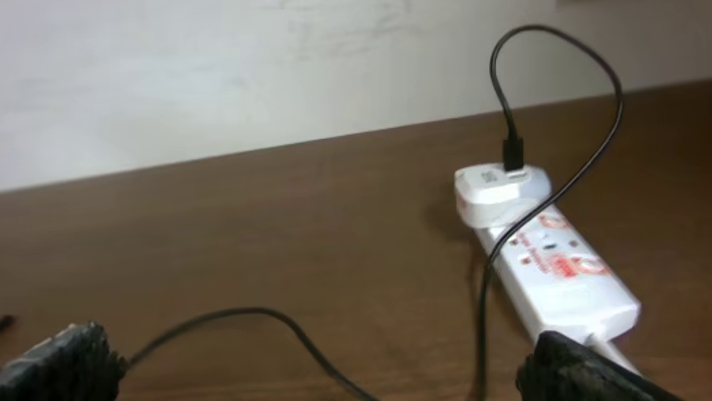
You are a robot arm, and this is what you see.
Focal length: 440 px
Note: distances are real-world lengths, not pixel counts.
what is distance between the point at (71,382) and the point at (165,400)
24.5 cm.
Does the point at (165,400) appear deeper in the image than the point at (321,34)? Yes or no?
No.
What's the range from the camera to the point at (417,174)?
50.8 cm.
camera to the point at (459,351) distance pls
29.8 cm.
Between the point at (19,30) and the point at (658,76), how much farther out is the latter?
12.7 cm.
